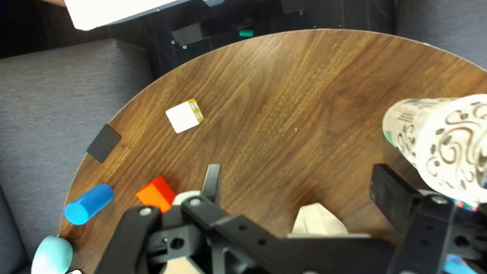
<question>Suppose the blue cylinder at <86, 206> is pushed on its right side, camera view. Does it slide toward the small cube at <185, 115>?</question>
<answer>no</answer>
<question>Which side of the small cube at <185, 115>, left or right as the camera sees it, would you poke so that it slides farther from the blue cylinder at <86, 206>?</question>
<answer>left</answer>
